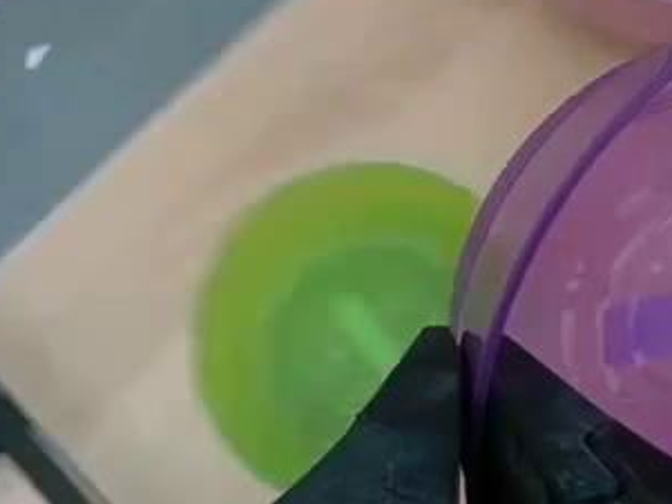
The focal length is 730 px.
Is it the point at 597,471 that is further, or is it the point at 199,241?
the point at 199,241

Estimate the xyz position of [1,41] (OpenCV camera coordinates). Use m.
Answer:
(-0.673, -0.428, 1.517)

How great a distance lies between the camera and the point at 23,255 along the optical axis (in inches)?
12.31

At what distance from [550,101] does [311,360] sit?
147 mm

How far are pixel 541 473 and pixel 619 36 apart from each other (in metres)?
0.279

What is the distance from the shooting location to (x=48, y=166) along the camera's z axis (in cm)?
141.9

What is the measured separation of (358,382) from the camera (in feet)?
0.917

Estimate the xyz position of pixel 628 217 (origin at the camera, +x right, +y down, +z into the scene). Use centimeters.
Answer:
(5.5, -0.6, 13.1)

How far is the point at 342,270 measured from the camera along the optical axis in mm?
292

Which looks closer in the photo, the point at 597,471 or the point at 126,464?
the point at 597,471

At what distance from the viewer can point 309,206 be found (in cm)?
29.7

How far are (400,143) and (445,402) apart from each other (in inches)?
9.35

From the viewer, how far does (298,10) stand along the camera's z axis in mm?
328

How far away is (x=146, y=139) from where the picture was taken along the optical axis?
320mm

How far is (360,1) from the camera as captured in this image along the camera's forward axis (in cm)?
32.6

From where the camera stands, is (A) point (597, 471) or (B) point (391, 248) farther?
(B) point (391, 248)

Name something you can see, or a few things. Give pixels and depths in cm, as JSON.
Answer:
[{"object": "green bowl", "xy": [329, 311], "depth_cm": 28.9}]

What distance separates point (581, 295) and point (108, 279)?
0.220 meters
